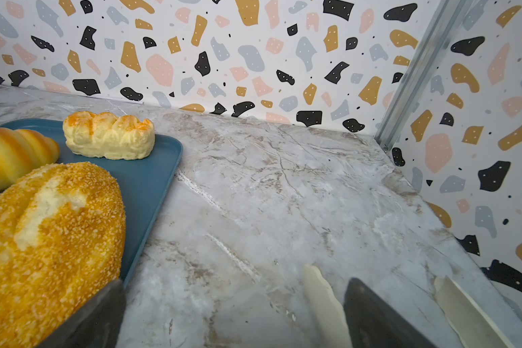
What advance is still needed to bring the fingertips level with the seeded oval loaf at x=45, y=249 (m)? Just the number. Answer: 0.046
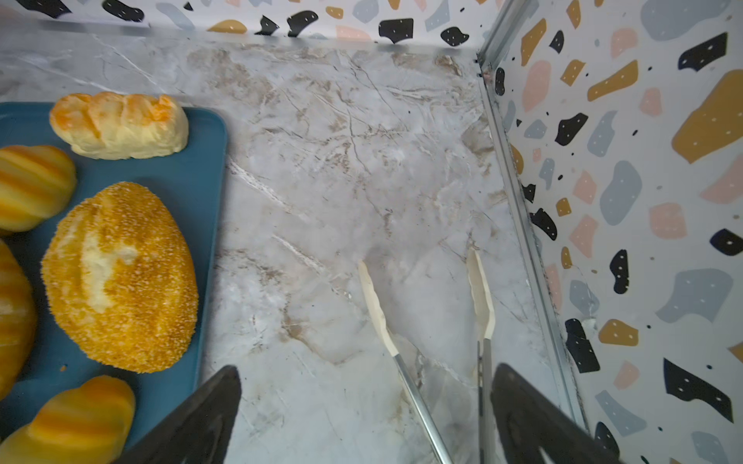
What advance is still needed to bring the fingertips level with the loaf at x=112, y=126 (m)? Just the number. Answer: 0.213
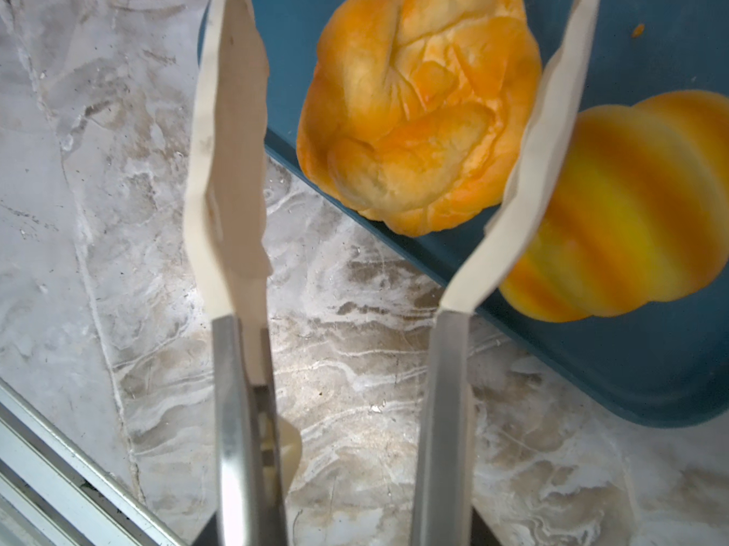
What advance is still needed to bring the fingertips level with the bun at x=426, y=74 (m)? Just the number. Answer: 0.073
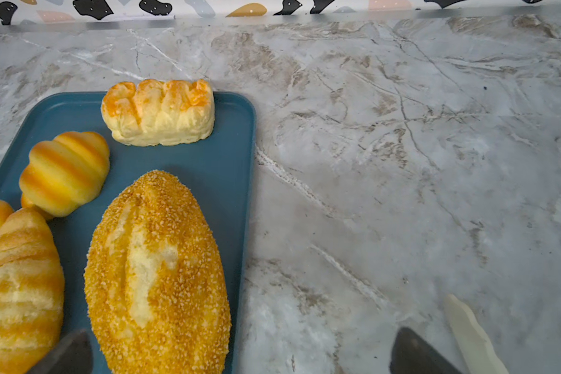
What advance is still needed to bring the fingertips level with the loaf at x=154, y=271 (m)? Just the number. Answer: 0.093
